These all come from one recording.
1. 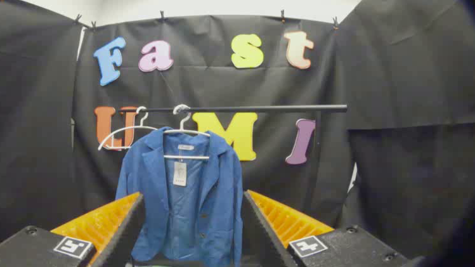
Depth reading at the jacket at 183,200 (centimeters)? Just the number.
69

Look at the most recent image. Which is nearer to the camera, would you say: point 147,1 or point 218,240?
point 218,240

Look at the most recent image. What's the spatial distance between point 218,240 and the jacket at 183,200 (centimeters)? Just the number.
22

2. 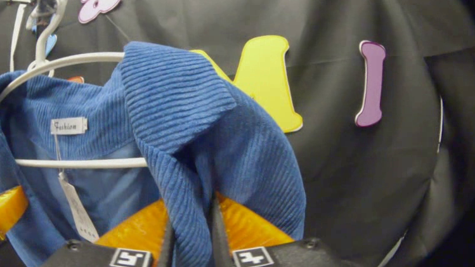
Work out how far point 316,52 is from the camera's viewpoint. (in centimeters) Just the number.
52

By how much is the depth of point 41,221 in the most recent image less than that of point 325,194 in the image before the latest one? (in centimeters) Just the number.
106

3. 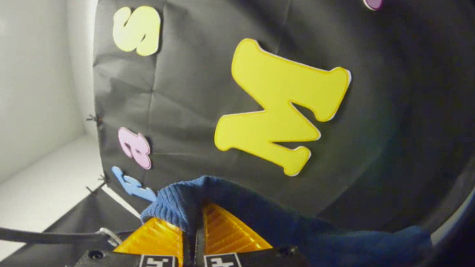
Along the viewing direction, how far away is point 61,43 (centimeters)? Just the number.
121

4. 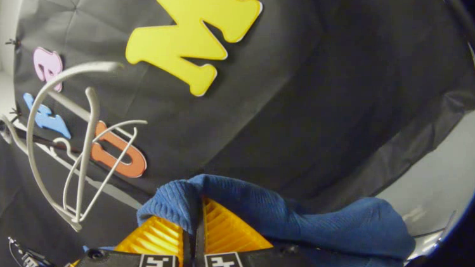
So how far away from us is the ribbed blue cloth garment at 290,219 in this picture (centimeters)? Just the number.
15

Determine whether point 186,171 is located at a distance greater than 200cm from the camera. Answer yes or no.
no

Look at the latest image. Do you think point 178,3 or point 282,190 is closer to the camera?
point 178,3

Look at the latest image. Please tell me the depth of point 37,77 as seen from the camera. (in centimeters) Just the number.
56

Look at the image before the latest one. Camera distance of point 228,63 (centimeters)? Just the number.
51

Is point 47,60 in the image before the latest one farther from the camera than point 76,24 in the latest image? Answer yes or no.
yes

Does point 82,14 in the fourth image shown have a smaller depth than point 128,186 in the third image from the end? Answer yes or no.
no

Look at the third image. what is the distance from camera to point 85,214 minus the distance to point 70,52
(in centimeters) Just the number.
-32

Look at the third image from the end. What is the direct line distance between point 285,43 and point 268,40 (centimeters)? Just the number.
5

